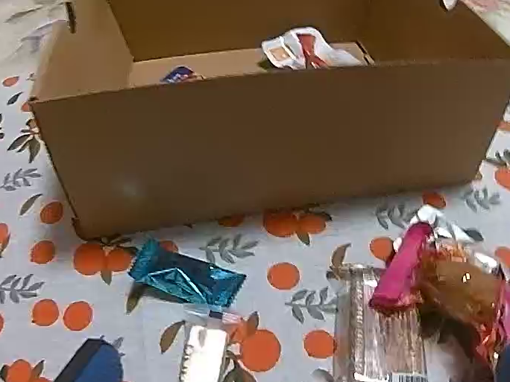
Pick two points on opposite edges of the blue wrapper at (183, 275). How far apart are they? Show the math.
Physical size ≈ 6.7 cm
Opposite edges: (136, 257), (234, 296)
Apparent size = √((234 − 136)² + (296 − 257)²) = 105 px
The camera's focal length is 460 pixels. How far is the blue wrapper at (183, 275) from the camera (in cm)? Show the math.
Depth = focal length × physical size / apparent size = 460 × 6.7 / 105 = 29.4 cm
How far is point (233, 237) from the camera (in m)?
0.31
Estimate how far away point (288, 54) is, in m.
0.44
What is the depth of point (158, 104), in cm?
22.6
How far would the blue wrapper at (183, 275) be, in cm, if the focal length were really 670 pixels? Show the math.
Depth = focal length × physical size / apparent size = 670 × 6.7 / 105 = 42.8 cm
